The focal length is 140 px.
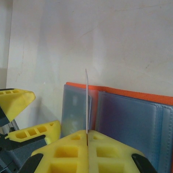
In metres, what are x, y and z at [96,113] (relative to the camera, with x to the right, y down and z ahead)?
(0.010, 0.026, 0.141)

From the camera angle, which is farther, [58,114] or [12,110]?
[12,110]

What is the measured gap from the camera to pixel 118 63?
0.129 m

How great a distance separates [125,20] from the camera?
0.409ft

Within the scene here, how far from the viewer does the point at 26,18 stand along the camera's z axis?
0.360 m

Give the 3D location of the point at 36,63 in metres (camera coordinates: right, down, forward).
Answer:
(-0.104, -0.049, 0.297)

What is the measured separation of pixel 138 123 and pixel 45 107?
18.4 cm

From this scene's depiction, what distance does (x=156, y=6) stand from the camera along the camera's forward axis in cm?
10.4

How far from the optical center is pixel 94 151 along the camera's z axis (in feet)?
0.217

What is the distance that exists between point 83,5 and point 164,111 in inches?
5.88

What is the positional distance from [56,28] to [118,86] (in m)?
0.157

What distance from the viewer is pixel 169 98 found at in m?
0.094

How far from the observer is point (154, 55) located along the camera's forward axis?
104 millimetres

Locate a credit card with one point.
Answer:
(87,103)

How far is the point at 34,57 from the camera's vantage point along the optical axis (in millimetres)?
304

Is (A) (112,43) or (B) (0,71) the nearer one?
(A) (112,43)

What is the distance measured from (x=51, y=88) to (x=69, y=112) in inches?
2.94

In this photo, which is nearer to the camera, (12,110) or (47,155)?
(47,155)
